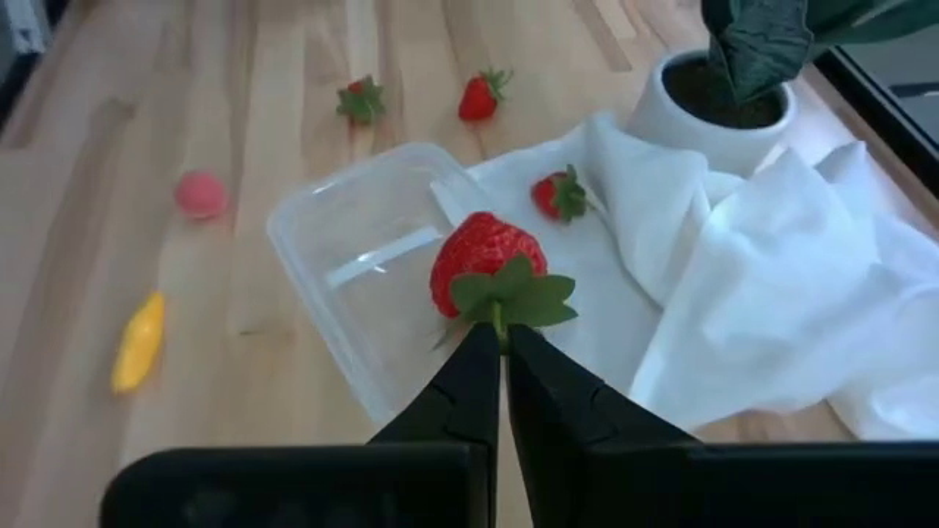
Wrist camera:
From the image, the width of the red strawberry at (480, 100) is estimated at 1.2 in.
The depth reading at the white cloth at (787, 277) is 10.1 in.
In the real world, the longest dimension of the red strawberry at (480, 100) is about 1.8 in.
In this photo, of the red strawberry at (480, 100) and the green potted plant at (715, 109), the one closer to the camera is the green potted plant.
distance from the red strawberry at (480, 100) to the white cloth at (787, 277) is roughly 9.9 in
